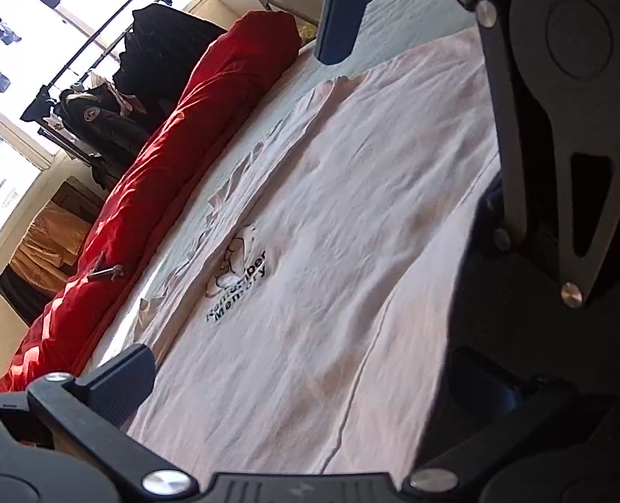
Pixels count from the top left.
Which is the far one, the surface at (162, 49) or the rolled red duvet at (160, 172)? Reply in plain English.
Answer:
My answer is the surface at (162, 49).
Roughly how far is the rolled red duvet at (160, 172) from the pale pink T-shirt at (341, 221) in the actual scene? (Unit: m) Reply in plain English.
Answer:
Around 0.72 metres, point to point.
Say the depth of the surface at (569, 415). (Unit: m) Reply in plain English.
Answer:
The depth is 0.08 metres.
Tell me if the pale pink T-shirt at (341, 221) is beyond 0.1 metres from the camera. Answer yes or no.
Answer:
Yes
